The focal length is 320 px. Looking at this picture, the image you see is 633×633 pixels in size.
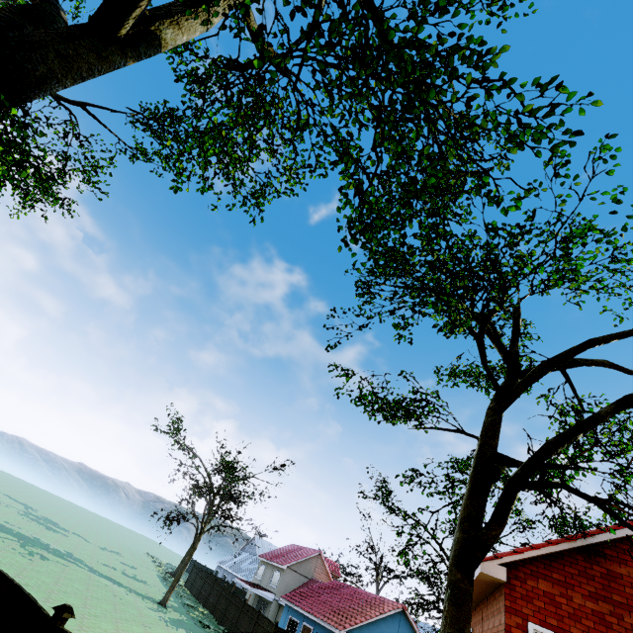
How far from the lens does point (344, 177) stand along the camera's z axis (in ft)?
26.8

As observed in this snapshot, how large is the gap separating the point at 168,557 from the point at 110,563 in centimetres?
5799

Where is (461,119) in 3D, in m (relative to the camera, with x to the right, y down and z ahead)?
(3.59, -4.89, 7.85)

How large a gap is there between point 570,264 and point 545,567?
810 cm

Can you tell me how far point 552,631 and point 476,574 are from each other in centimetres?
185

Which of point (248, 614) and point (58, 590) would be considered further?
point (248, 614)

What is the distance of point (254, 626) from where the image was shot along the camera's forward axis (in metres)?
24.4

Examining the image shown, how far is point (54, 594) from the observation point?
15.7m

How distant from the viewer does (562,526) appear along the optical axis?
17609 millimetres

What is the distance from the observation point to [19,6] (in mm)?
5004

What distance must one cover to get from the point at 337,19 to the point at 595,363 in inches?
512

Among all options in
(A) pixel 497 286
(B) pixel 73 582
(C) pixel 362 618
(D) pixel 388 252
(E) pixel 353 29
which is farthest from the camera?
(C) pixel 362 618

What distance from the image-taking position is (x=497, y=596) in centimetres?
903

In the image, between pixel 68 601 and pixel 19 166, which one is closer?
pixel 19 166

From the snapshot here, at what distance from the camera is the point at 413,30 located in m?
4.44

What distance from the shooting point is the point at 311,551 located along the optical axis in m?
42.3

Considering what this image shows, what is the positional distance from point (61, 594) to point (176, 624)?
9.76 m

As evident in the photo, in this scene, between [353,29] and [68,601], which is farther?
[68,601]

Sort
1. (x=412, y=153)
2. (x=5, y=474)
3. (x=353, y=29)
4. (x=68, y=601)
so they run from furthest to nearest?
(x=5, y=474) → (x=68, y=601) → (x=412, y=153) → (x=353, y=29)

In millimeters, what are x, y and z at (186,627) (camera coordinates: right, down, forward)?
(-9265, 22159, 22547)

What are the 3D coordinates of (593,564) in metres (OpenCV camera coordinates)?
(7.38, 6.59, 8.42)

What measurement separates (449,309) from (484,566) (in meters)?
7.16

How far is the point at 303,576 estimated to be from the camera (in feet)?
130
